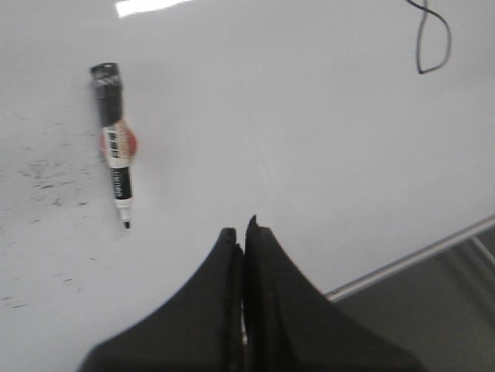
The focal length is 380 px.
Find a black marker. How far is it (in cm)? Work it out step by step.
Position in the image: (116, 149)
Endpoints: (103, 64), (129, 227)
Apparent span = √((129 - 103)² + (227 - 64)²) = 165 px
True span ≈ 13.8 cm
Depth = focal length · true span / apparent span = 380 · 13.8 / 165 = 31.8 cm
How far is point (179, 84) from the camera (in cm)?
32.9
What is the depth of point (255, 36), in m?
0.337
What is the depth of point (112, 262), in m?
0.361
